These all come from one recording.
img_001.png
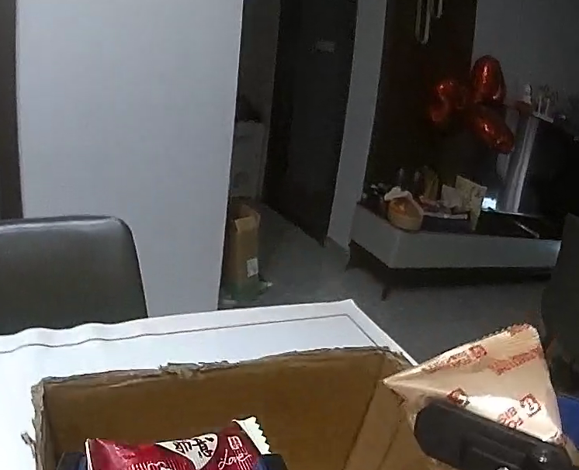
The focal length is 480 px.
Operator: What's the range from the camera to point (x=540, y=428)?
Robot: 0.13m
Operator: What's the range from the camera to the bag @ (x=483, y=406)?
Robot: 0.14m
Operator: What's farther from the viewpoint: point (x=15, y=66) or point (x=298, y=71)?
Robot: point (x=298, y=71)
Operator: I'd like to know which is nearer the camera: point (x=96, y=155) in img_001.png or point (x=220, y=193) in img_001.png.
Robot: point (x=96, y=155) in img_001.png
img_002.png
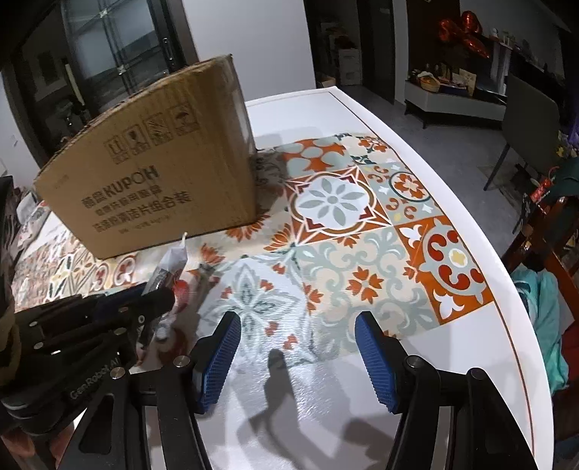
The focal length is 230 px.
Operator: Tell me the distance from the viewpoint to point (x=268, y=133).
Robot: 0.36m
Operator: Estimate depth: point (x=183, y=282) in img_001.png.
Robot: 1.47m
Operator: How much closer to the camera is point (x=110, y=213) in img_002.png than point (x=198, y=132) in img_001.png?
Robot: 1.13m
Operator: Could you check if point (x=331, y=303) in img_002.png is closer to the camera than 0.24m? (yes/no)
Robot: yes
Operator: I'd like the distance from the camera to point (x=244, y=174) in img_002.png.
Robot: 0.20m
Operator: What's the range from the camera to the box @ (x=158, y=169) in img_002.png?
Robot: 0.16m
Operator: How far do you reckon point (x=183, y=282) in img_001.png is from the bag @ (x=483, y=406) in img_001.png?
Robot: 1.39m
